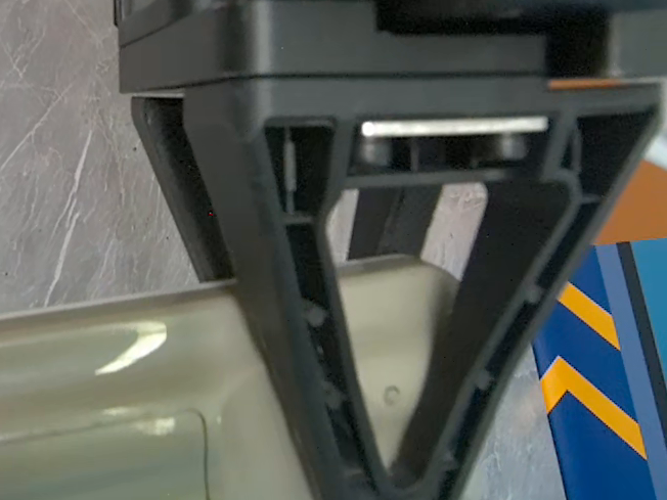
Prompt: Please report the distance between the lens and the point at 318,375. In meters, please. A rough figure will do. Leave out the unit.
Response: 0.11

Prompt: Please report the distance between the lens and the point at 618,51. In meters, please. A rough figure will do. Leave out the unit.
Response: 0.10

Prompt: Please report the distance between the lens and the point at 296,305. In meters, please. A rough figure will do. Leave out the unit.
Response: 0.10

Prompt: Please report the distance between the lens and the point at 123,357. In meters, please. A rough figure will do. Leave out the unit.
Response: 0.11

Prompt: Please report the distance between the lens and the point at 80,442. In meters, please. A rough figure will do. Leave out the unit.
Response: 0.10

